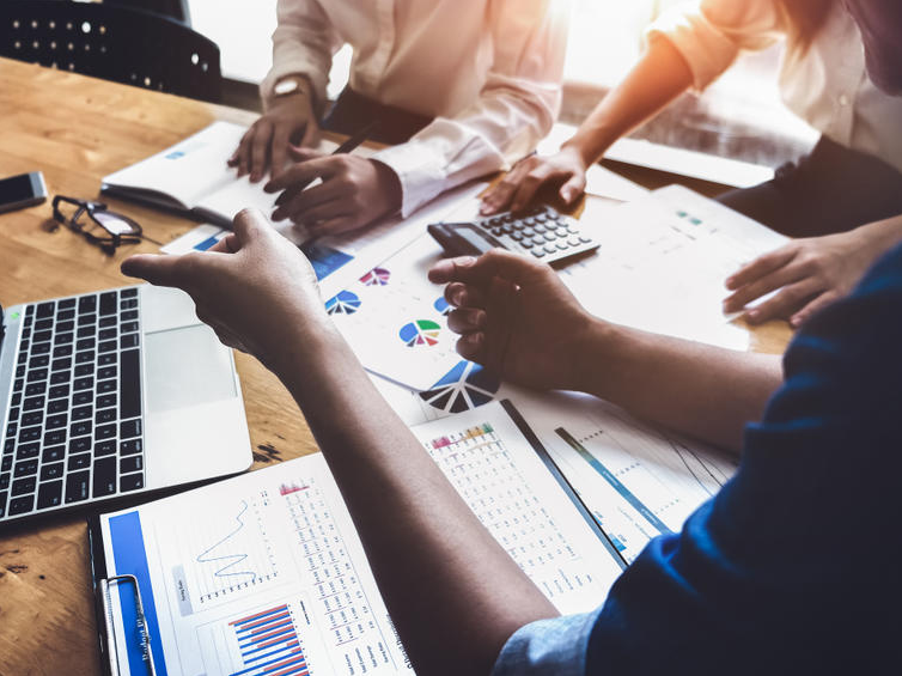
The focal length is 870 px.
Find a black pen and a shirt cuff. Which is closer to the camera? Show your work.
Black pen: pixel (335, 152), depth ≈ 98.2 cm
Shirt cuff: pixel (696, 44), depth ≈ 111.5 cm
Depths: 98.2 < 111.5
Closer to the camera: black pen
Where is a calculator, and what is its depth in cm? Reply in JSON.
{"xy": [517, 236], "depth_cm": 83.7}
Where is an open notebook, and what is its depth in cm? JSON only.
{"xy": [196, 177], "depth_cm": 95.0}
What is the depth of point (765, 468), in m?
0.374
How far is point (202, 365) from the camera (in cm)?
69.8
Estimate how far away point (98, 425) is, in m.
0.646
